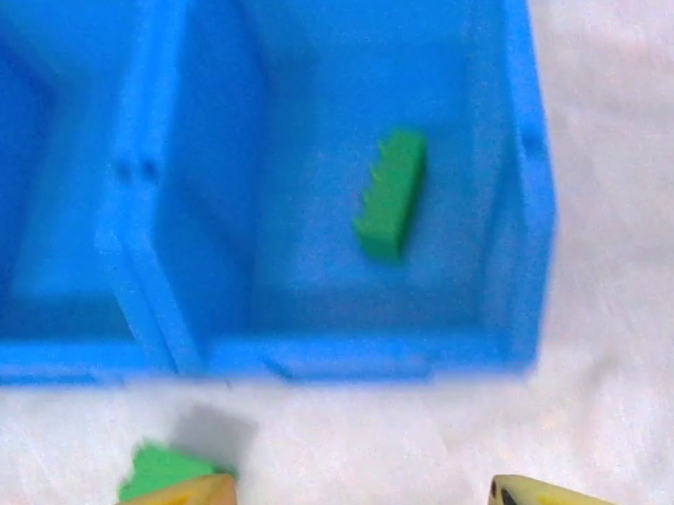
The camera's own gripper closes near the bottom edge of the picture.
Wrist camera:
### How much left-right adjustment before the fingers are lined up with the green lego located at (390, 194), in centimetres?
1.7 centimetres right

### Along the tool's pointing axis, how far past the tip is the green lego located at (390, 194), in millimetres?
approximately 203 millimetres

